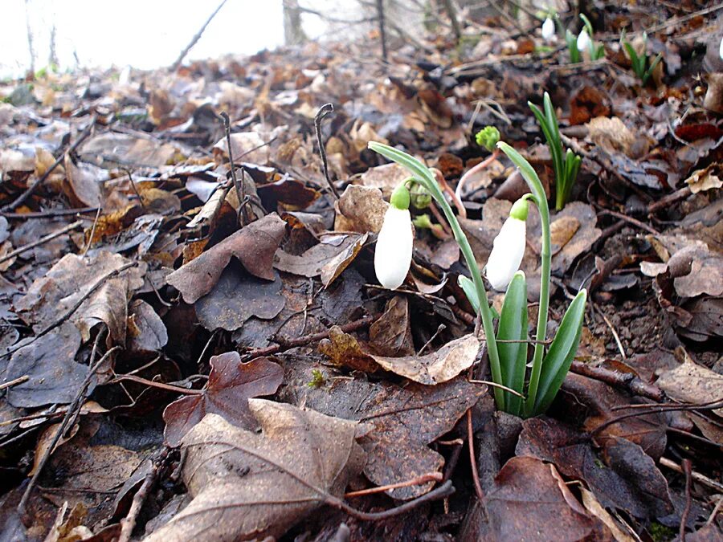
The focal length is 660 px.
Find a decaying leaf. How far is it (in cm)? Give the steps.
Position in the image: (76, 287)
Edges: (15, 307), (142, 283)
Apparent span = sqrt((142 - 15)**2 + (307 - 283)**2) = 129 px
Actual span ~ 6.3 cm
Depth = focal length * actual span / apparent span = 660 * 6.3 / 129 = 32.2 cm
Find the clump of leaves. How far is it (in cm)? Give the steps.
Position in the image: (556, 152)
Edges: (545, 93), (569, 198)
Apparent span = sqrt((569 - 545)**2 + (198 - 93)**2) = 108 px
Actual span ~ 6.8 cm
Depth = focal length * actual span / apparent span = 660 * 6.8 / 108 = 41.6 cm
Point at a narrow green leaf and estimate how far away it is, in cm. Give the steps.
Position in the image: (513, 333)
Edges: (512, 413), (518, 271)
Apparent span = sqrt((518 - 512)**2 + (413 - 271)**2) = 142 px
Actual span ~ 5.8 cm
Depth = focal length * actual span / apparent span = 660 * 5.8 / 142 = 27.0 cm
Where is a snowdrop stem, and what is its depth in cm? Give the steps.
Position in the image: (543, 274)
Edges: (516, 151), (531, 413)
Apparent span = sqrt((531 - 516)**2 + (413 - 151)**2) = 262 px
Actual span ~ 10.1 cm
Depth = focal length * actual span / apparent span = 660 * 10.1 / 262 = 25.4 cm
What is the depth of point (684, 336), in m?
0.323
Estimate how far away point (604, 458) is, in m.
0.260
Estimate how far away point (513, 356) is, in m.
0.269
